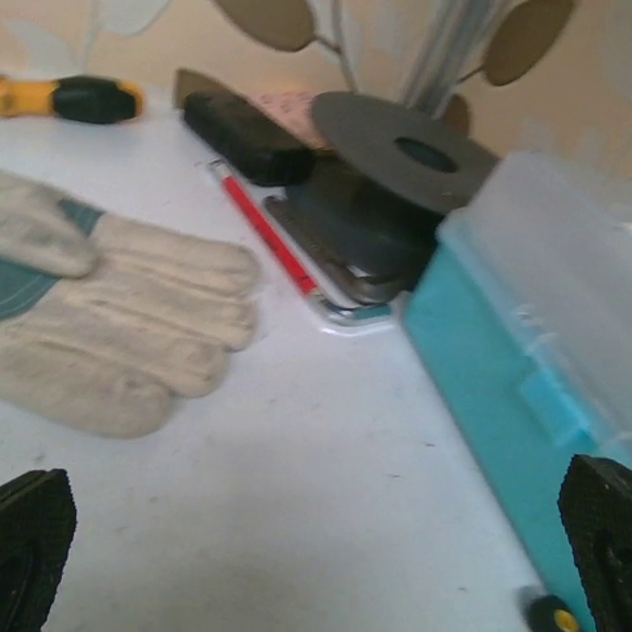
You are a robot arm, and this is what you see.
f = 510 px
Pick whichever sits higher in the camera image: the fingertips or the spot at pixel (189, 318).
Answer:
The spot at pixel (189, 318)
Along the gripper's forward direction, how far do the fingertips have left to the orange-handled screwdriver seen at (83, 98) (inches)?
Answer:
About 13.0 inches
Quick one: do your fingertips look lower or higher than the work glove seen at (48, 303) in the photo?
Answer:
Lower
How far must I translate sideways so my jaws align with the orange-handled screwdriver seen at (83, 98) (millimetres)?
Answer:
Left: 168 millimetres
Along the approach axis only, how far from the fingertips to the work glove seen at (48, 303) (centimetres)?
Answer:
About 12.8 centimetres
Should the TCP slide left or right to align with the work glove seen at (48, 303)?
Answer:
Left
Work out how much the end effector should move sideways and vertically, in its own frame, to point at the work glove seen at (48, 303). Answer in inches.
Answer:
Left: 4.5 inches, down: 0.9 inches
